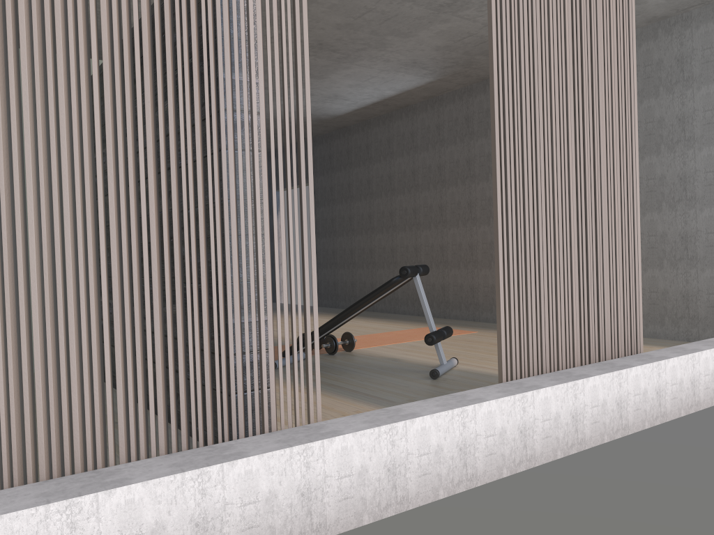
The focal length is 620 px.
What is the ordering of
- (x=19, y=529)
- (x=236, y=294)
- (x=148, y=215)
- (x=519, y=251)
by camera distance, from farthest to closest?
1. (x=148, y=215)
2. (x=519, y=251)
3. (x=236, y=294)
4. (x=19, y=529)

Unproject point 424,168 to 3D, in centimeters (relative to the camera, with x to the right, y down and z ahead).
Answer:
(87, -126, 790)

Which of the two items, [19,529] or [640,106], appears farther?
[640,106]

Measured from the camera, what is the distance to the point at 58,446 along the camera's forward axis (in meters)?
1.70

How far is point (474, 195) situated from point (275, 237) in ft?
17.9

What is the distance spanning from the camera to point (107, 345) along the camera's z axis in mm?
1761

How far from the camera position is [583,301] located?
3.05 m

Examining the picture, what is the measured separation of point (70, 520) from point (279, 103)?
1.37m

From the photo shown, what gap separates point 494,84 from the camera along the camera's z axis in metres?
2.68

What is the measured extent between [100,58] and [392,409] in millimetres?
5024

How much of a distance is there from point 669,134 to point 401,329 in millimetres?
3210

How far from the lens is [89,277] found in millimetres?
1739

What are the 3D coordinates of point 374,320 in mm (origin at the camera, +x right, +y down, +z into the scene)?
(216, 667, 7832)

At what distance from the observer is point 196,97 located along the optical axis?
1917 mm

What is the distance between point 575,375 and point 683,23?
391cm

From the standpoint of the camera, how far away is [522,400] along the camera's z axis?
247 centimetres

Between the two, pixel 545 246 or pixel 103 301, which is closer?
pixel 103 301

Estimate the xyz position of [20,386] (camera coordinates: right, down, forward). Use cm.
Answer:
(-91, 32, 167)

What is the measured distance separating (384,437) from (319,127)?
25.3 ft

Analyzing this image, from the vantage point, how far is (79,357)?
174 centimetres

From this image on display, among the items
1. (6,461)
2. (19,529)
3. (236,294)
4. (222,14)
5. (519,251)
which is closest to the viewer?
(19,529)

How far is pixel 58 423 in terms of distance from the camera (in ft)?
5.62

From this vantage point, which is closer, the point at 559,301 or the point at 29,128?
the point at 29,128
